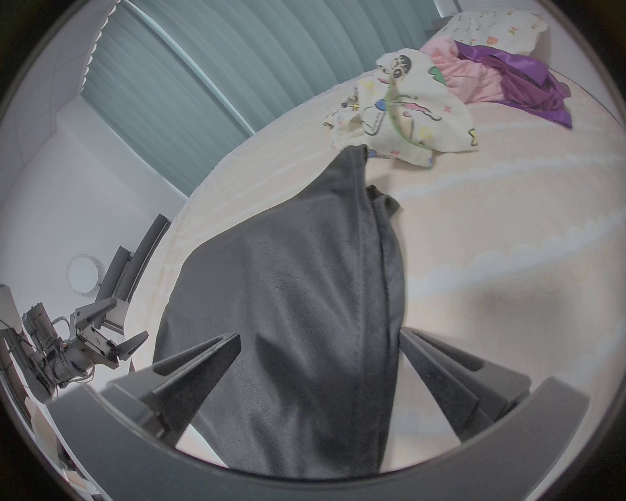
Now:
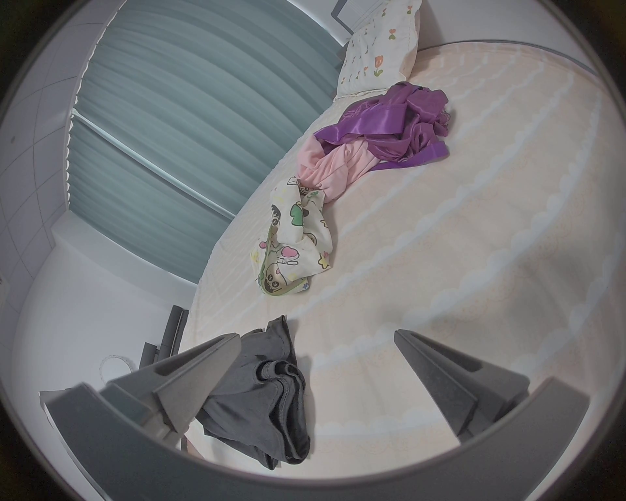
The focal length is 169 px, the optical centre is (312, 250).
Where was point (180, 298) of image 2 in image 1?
[167, 208]
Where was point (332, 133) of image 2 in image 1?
[468, 49]
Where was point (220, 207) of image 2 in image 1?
[244, 121]
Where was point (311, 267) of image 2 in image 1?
[452, 135]
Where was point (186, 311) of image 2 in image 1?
[170, 222]
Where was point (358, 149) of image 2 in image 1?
[491, 77]
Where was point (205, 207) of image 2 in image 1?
[227, 115]
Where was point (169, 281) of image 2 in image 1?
[162, 188]
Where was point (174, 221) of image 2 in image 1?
[188, 123]
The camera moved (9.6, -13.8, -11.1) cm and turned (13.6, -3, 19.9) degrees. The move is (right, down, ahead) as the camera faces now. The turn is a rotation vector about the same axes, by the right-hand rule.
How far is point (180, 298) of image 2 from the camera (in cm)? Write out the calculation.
Same point in image 1: (167, 208)
Lens distortion: too large to triangulate
Depth by eye: about 204.0 cm
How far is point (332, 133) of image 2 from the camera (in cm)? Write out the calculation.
Same point in image 1: (468, 49)
Lens distortion: too large to triangulate
Depth by eye: about 26.3 cm
